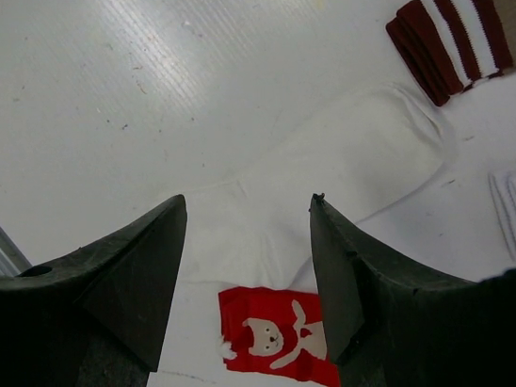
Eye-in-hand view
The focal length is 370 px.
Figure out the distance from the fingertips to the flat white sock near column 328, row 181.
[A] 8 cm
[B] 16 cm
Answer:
[B] 16 cm
